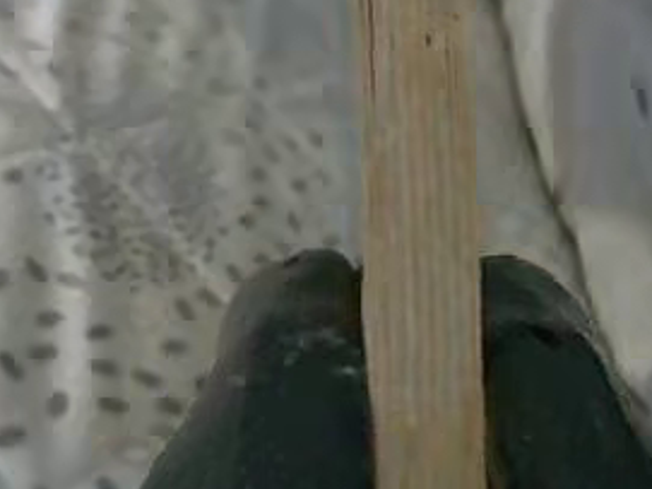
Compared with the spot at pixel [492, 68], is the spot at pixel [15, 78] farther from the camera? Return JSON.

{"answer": false}

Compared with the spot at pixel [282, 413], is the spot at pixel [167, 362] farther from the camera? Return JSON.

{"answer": true}

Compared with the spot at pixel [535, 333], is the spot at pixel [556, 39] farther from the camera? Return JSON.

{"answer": true}

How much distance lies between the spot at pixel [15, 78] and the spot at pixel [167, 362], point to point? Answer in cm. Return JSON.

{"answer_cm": 11.7}

